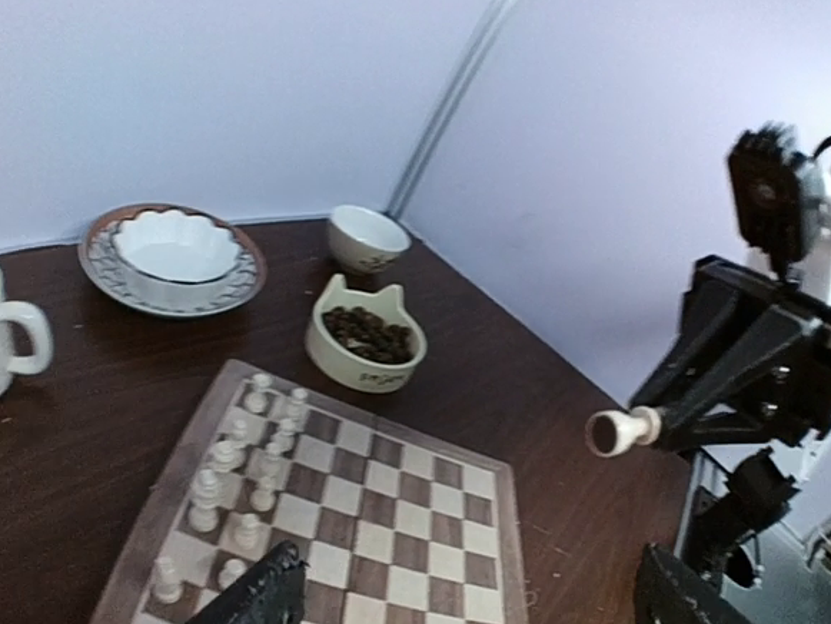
In camera coordinates, the pawn at (165,580) has a depth of 20.5 cm.
Out of the board and the bowl at (359,374), the one further from the camera is the bowl.
The bowl at (359,374) has a width of 13.1 cm.
